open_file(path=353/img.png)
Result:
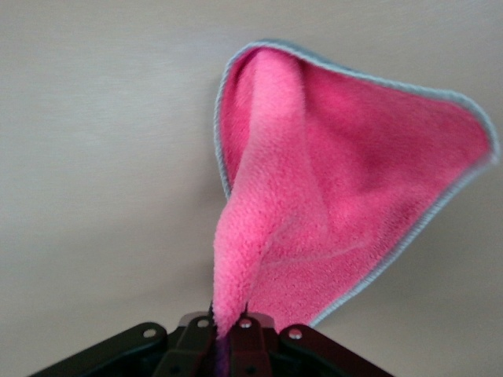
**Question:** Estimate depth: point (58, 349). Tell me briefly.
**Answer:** Roughly 22 centimetres.

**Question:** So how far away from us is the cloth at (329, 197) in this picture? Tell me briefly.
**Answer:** Close to 19 centimetres.

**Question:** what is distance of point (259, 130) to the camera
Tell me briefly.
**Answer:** It's roughly 16 centimetres from the lens.

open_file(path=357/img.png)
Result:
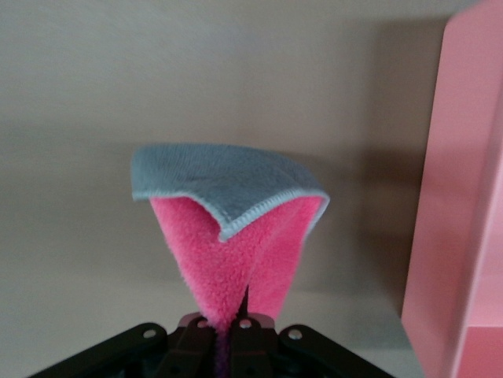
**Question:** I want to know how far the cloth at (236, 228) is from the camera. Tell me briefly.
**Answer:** It's roughly 15 centimetres from the lens.

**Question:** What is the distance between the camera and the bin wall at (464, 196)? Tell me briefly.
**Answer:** Roughly 21 centimetres from the viewpoint.

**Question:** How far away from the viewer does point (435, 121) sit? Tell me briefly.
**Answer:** About 25 centimetres.

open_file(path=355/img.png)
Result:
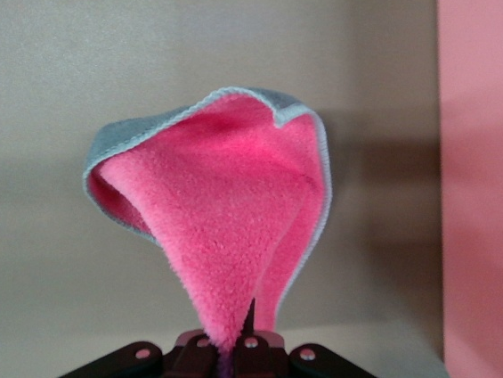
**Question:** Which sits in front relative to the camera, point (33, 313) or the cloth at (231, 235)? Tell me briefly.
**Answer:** Looks like the cloth at (231, 235).

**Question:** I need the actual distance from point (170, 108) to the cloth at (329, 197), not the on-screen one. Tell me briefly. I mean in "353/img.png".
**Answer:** Looks like 11 centimetres.

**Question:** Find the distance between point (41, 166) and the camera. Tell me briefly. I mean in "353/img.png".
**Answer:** Estimated at 19 centimetres.

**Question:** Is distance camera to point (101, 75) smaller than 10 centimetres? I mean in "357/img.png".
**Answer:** No.

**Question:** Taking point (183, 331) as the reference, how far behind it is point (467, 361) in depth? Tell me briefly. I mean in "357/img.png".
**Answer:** About 18 centimetres.

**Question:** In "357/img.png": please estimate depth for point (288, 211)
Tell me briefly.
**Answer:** Roughly 18 centimetres from the viewpoint.

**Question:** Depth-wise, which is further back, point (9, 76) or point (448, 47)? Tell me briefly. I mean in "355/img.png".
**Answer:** Point (9, 76) is further.

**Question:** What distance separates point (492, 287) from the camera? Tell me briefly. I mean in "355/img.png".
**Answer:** I'd say 18 centimetres.

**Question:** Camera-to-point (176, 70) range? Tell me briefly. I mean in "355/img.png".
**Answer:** About 22 centimetres.

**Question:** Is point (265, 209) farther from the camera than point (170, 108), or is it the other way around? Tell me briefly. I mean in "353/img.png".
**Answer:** Point (170, 108) is deeper.

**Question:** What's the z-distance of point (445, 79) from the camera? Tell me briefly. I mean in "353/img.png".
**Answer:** 18 centimetres from the camera.

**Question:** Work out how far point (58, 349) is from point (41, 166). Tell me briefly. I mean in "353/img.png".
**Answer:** Roughly 14 centimetres.

